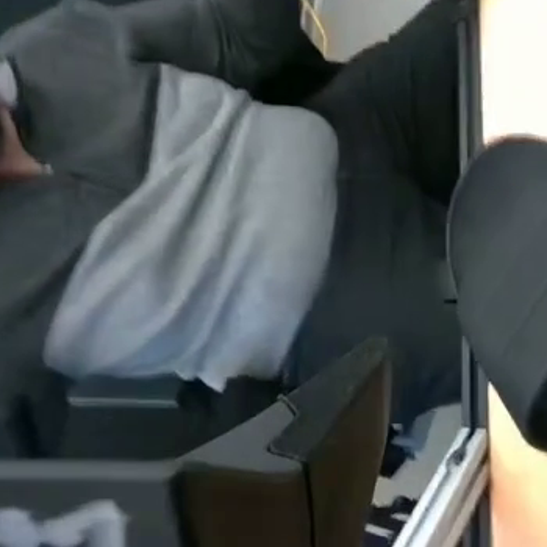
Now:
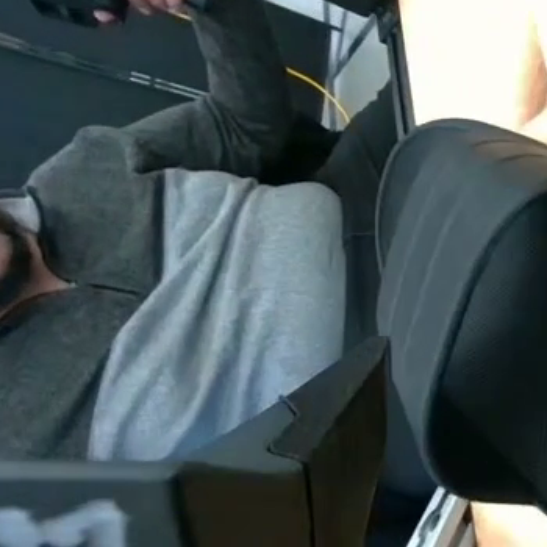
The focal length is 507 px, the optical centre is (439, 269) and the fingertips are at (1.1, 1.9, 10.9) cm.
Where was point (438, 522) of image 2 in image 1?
[462, 459]
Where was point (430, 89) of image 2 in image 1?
[504, 95]
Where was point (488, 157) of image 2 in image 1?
out of view
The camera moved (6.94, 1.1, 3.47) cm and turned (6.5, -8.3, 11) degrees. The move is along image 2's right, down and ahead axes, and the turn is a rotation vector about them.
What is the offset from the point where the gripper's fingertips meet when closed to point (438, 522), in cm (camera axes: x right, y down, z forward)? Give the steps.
In image 1: (462, 459)
Lens distortion: small
With the camera's turn undone = (462, 459) rotated by (-6.5, 8.3, -11) degrees = (584, 517)
Parallax in x = 584 - 438 = 146 px
Pixels from centre = 584 - 439 = 145 px
Depth = (focal length * move right - pixels from centre * move ahead) / parallax = (507 * 6.94 - 145 * 3.47) / 146 = (3518.58 - 503.15) / 146 = 3015.43 / 146 = 20.7 cm
Right of the camera = (x - centre x) * depth / focal length = (438 - 439) * 20.7 / 507 = 0.0 cm
Down from the camera = (y - centre y) * depth / focal length = (522 - 269) * 20.7 / 507 = 10.3 cm
From the fingertips = (right, down, depth) - fingertips = (0.0, 10.3, 20.7) - (1.1, 1.9, 10.9) = (-1.1, 8.4, 9.8) cm
Between the fingers? no
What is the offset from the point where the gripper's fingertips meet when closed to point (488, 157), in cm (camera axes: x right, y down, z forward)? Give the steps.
In image 1: out of view, so can't triangulate
Depth by eye: about 15.1 cm
Right of the camera = (x - centre x) * depth / focal length = (488 - 439) * 15.1 / 507 = 1.5 cm
Down from the camera = (y - centre y) * depth / focal length = (157 - 269) * 15.1 / 507 = -3.3 cm
From the fingertips = (right, down, depth) - fingertips = (1.5, -3.3, 15.1) - (1.1, 1.9, 10.9) = (0.4, -5.2, 4.2) cm
Between the fingers? no
